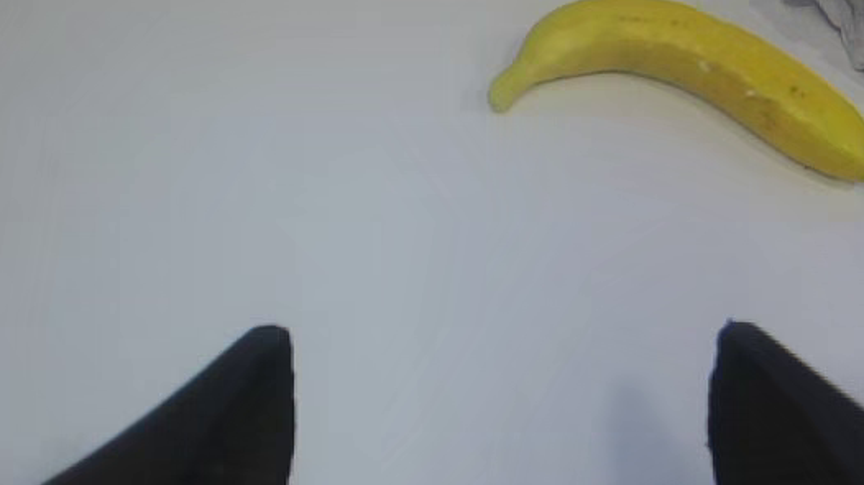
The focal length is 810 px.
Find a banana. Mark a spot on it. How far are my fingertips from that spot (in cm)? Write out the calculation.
Where the fingertips would meet: at (503, 382), depth: about 12.0 cm
Banana: at (656, 38), depth: about 42.0 cm
Ahead = object depth - fingertip depth = 42.0 - 12.0 = 30.0 cm
Right of the fingertips: about 8.5 cm
Down from the fingertips: about -10.0 cm
Distance = sqrt(ahead^2 + right^2 + down^2) = sqrt(30.0^2 + 8.5^2 + (-10.0)^2) = 32.7 cm
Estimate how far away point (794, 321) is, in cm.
36.1
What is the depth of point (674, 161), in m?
0.414
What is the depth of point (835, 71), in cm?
45.1
